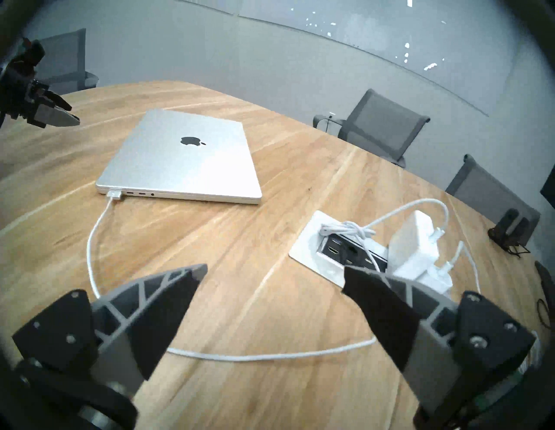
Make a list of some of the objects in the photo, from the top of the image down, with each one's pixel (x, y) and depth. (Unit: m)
1. gray mesh chair: [377, 125]; 1.225 m
2. silver laptop: [169, 154]; 0.326 m
3. white charging cable: [350, 228]; 0.252 m
4. white power adapter: [413, 249]; 0.238 m
5. table power socket: [340, 249]; 0.290 m
6. white charging cable: [448, 266]; 0.231 m
7. white power adapter: [439, 279]; 0.230 m

